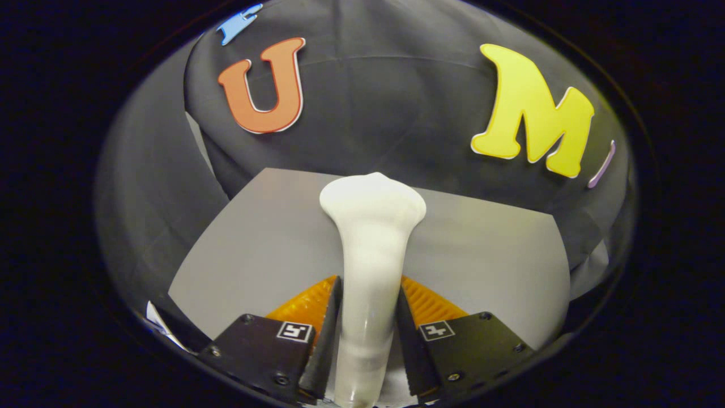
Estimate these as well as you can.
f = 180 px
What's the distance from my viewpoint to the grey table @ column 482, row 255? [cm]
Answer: 13.9cm
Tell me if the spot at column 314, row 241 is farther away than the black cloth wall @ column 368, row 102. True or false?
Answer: False
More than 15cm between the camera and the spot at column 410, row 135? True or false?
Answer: True
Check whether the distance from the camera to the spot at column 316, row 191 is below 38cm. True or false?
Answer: True
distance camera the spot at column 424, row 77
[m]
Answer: 0.213m
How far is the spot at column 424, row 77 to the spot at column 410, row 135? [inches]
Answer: 5.3in
